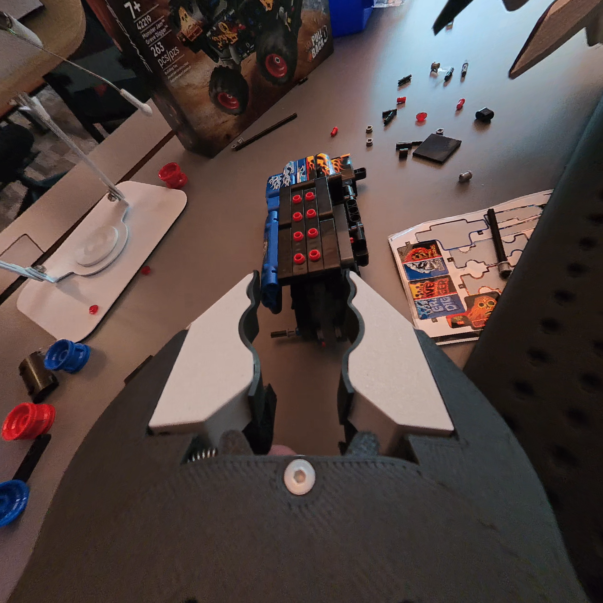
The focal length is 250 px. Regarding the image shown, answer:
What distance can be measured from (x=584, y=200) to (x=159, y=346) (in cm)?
35.8

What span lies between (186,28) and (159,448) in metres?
0.391

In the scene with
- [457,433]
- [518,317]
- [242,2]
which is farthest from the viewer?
[242,2]

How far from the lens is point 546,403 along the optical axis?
134mm

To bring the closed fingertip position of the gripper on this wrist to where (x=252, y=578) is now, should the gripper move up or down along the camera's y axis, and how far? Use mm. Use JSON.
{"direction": "down", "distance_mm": 57}

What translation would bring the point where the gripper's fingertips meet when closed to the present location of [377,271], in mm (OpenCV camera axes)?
(65, -10, 65)

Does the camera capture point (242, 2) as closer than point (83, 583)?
No

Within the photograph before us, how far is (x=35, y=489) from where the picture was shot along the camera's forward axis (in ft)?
0.702

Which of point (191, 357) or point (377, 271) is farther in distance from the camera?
point (377, 271)

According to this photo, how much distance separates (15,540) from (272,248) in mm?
308

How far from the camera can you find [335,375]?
18.9 centimetres

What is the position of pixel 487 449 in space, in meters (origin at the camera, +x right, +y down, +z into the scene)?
(0.042, 0.033, 0.057)

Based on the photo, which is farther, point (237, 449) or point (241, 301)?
point (241, 301)

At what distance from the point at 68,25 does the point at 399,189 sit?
0.312 m

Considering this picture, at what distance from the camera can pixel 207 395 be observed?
6.9cm

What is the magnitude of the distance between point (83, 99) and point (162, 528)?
4.760 ft

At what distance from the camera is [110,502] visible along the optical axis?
0.161 ft

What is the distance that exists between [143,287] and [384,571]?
0.315m

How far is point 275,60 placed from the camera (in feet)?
1.121

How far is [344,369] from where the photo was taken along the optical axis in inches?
3.01

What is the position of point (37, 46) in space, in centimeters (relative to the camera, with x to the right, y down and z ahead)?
(-20.2, -19.5, 19.4)

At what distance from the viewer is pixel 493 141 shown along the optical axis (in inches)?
9.51

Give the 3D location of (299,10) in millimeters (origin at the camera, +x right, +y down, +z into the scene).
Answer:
(-2, -377, 328)

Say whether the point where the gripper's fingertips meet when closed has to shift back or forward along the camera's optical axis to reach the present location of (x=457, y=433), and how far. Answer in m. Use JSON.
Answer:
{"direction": "back", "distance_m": 0.091}

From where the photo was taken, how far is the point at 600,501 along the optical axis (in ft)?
0.377

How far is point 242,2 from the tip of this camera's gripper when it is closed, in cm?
35.2

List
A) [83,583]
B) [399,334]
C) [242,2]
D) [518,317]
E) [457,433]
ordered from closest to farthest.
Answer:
1. [83,583]
2. [457,433]
3. [399,334]
4. [518,317]
5. [242,2]
